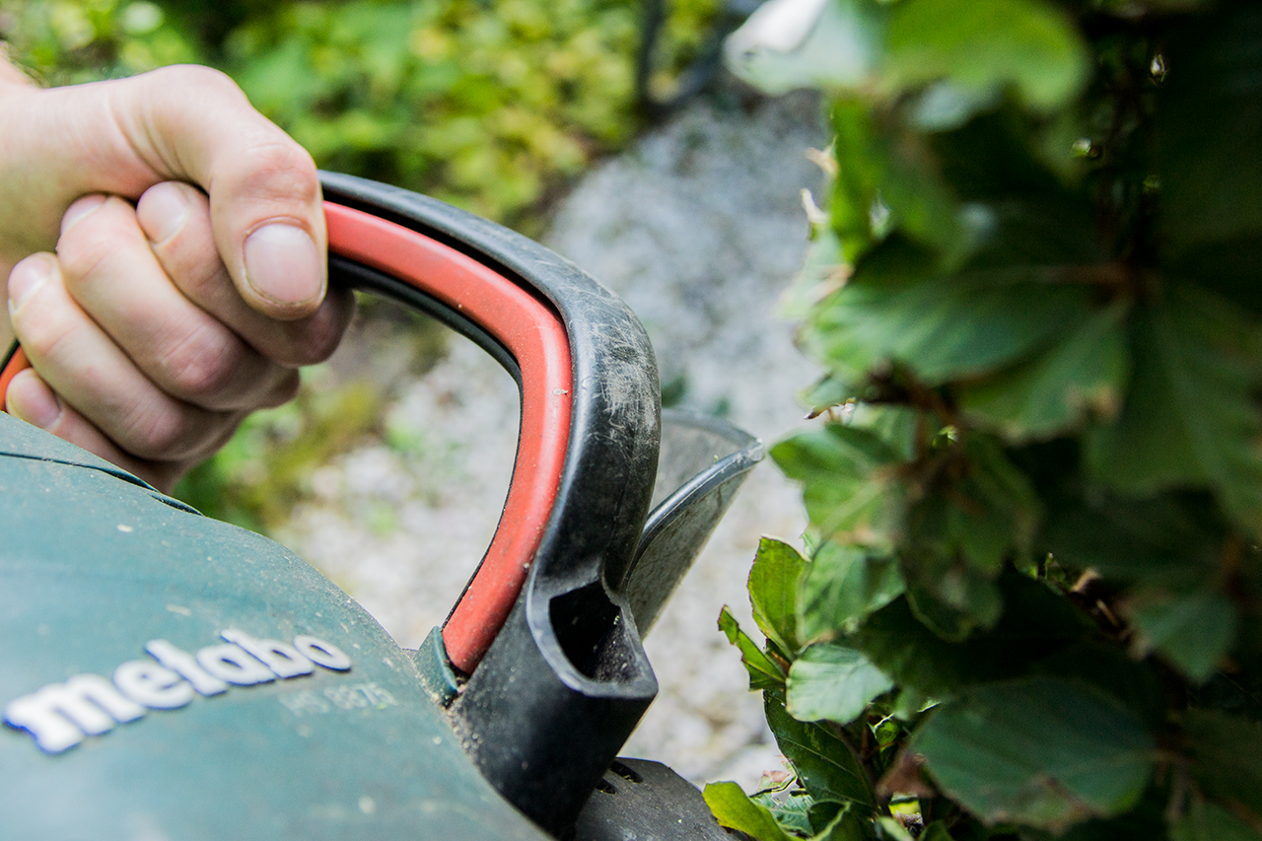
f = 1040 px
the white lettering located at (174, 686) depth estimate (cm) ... 27.0
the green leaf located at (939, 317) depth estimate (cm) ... 21.4
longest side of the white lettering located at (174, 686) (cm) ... 8.9
